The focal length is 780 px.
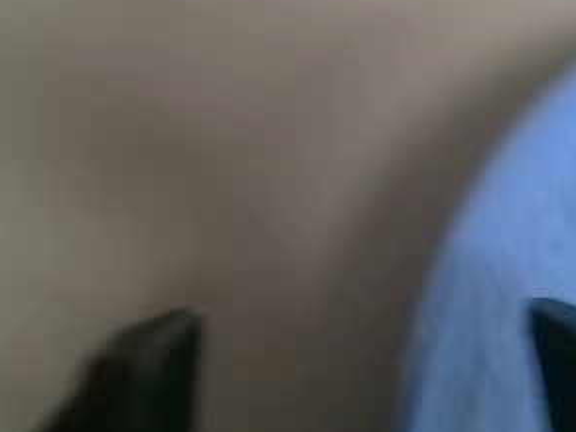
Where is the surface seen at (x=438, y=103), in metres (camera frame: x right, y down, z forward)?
(0.027, -0.020, 0.143)

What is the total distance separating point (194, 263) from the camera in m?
0.118

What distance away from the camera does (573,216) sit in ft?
0.458

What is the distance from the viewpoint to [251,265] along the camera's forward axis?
0.393 feet

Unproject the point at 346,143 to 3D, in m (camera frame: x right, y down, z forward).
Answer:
(0.010, -0.012, 0.134)

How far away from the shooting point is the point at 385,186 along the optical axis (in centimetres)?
13.2

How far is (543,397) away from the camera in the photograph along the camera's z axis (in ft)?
0.313

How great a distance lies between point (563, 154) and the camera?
142 millimetres

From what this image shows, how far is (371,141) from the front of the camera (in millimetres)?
135

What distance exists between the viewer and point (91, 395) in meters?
0.074

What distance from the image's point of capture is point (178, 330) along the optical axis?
0.287 ft

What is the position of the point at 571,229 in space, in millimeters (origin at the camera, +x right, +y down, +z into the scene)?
(50, 3, 139)
